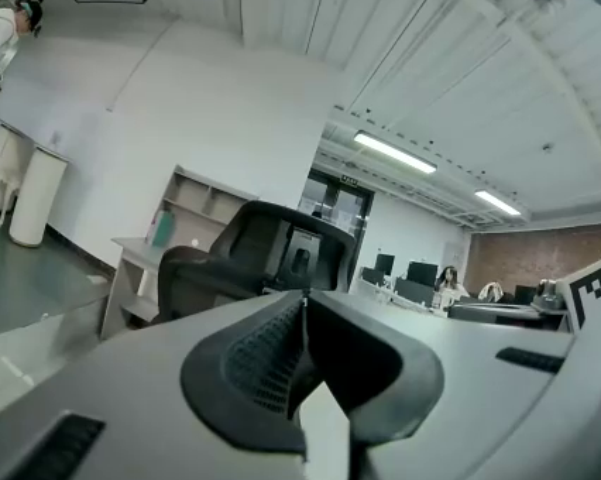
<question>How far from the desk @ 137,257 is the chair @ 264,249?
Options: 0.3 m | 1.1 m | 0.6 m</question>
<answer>1.1 m</answer>
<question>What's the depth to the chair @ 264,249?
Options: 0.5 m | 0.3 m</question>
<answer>0.5 m</answer>
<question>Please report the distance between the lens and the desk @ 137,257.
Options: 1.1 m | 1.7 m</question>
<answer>1.1 m</answer>
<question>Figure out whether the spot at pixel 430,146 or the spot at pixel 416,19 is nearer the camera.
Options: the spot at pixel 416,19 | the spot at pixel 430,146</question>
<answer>the spot at pixel 416,19</answer>
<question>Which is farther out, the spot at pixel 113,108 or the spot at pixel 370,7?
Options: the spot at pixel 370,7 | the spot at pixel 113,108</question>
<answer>the spot at pixel 113,108</answer>
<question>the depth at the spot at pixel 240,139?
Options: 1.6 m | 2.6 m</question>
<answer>1.6 m</answer>
